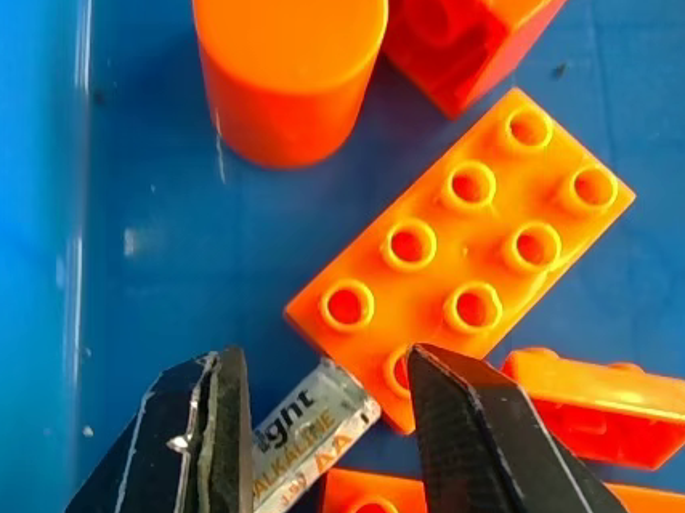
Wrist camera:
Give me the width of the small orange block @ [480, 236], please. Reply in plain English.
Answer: The small orange block @ [480, 236] is roughly 2.9 centimeters across.
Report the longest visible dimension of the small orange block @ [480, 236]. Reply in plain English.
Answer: The true length of the small orange block @ [480, 236], not its pixel size, is 5.8 centimeters.
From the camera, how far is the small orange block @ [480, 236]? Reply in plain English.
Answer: The picture puts the small orange block @ [480, 236] at a depth of 10.9 centimeters.
